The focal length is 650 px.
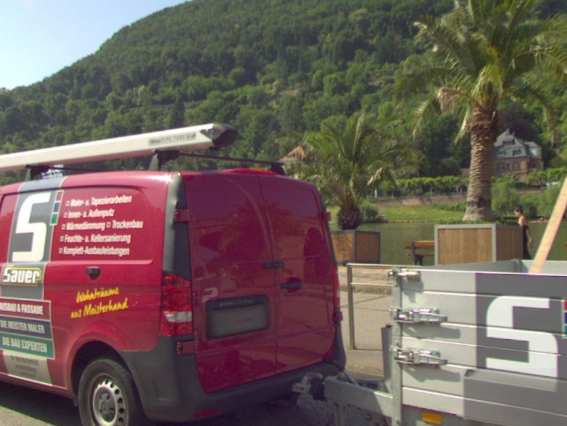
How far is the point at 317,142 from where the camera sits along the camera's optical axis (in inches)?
721

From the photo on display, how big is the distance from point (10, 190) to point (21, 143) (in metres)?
0.39

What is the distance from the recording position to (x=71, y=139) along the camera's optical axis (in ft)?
16.3

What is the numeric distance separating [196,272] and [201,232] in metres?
0.23

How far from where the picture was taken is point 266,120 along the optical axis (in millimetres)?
3799

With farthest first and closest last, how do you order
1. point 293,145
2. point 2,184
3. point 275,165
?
point 293,145
point 2,184
point 275,165

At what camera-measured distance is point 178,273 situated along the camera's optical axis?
12.3ft

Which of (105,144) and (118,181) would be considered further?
(105,144)

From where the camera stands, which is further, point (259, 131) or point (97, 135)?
point (97, 135)

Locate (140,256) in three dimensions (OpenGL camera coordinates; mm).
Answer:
(-889, -262, -4001)

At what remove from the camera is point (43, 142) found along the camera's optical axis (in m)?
5.24

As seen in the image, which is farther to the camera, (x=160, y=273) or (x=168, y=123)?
(x=168, y=123)

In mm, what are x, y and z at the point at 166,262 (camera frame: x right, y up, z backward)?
(-695, -285, -3818)

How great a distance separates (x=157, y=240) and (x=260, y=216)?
2.11ft

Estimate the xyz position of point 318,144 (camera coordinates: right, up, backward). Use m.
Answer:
(0.93, 1.84, -18.34)

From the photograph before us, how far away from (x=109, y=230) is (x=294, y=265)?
1.24 m

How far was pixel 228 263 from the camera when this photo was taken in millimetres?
3738

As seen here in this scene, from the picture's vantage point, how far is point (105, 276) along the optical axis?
412 cm

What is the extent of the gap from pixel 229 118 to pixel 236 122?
0.24 ft

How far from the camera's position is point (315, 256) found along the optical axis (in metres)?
4.36

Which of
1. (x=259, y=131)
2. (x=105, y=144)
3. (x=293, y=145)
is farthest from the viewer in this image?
(x=293, y=145)

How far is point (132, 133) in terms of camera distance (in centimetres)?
447

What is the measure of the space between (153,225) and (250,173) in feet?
2.22
